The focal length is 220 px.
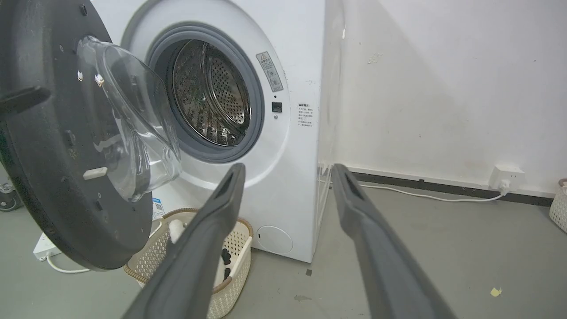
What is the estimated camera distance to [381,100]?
34.58 inches

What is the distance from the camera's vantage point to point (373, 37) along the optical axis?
0.792 m

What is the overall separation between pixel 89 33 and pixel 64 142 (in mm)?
221

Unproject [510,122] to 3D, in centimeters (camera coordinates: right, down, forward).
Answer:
(84.5, -13.0, 76.9)

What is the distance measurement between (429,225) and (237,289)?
712 millimetres

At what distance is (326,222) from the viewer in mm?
831

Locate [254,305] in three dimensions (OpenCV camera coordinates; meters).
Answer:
(-0.074, 0.390, 0.566)

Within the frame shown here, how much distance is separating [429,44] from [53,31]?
3.166ft

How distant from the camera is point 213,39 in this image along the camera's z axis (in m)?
0.451

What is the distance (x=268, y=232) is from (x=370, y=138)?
61.7cm

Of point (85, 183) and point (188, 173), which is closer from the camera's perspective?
point (85, 183)

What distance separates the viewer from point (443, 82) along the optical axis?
0.785 meters

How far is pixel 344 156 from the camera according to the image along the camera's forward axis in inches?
40.69

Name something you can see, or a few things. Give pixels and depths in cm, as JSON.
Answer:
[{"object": "cream plastic lattice basket", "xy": [146, 261], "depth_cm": 58.8}]

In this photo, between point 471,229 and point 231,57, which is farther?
point 471,229

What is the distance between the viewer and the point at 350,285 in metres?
0.607

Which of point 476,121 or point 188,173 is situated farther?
point 476,121

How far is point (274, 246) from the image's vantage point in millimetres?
654
